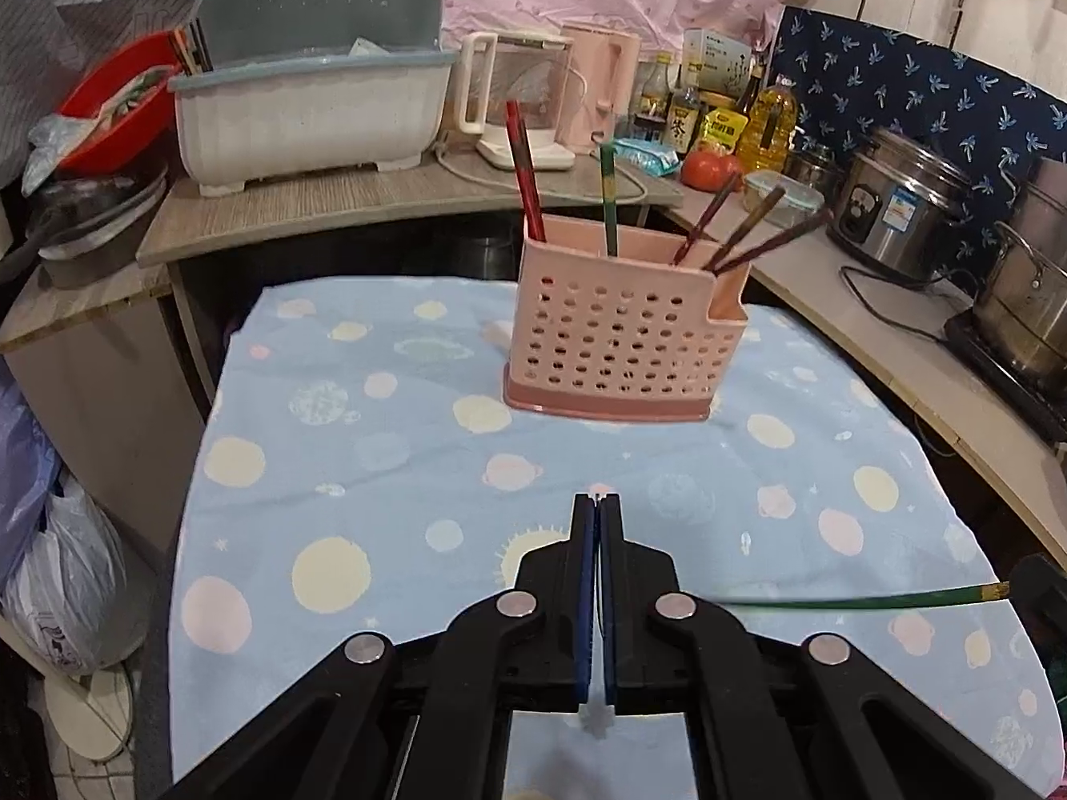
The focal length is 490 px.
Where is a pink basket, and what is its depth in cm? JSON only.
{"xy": [629, 334], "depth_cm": 36.9}
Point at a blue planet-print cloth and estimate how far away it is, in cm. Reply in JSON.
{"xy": [367, 486], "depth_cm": 30.9}
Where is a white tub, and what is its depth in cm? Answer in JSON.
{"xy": [251, 122], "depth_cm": 43.6}
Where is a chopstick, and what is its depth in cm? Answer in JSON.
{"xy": [754, 219], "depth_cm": 32.0}
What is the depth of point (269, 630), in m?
0.211
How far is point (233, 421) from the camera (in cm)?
30.9
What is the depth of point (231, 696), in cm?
17.0
